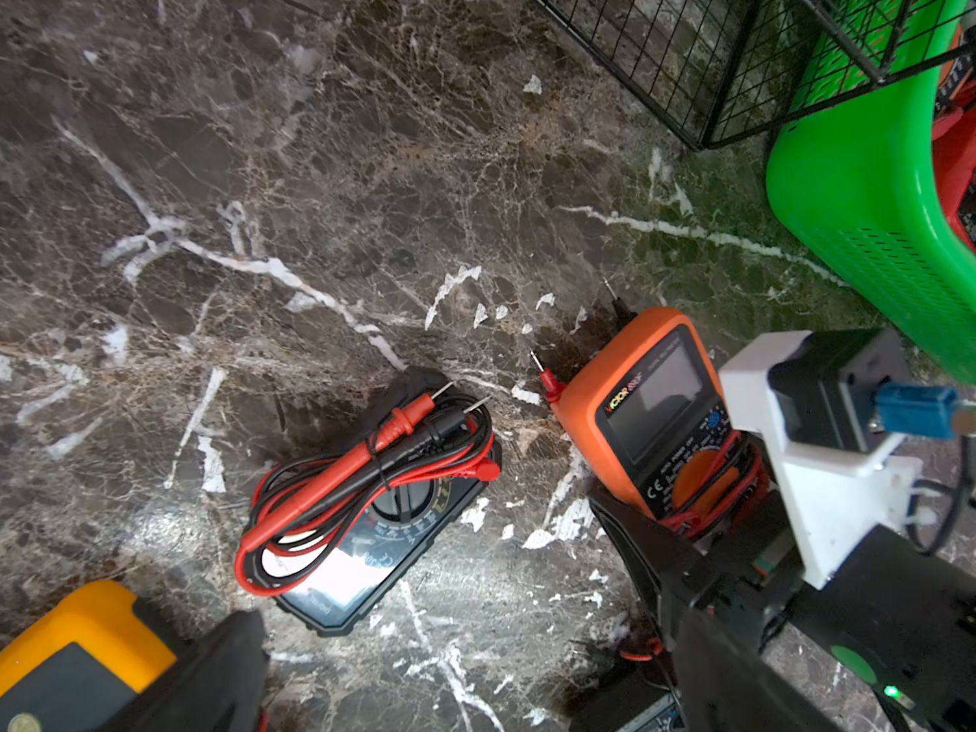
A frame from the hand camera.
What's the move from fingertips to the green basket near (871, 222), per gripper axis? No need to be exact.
Right: 211 mm; up: 58 mm; forward: 178 mm
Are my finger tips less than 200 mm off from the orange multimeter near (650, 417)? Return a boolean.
True
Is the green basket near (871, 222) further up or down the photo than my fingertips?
Up
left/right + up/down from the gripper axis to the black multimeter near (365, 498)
Left: 42 mm; down: 30 mm
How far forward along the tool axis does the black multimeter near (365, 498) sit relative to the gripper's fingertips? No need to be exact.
78 mm
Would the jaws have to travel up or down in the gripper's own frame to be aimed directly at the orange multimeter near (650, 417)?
Down
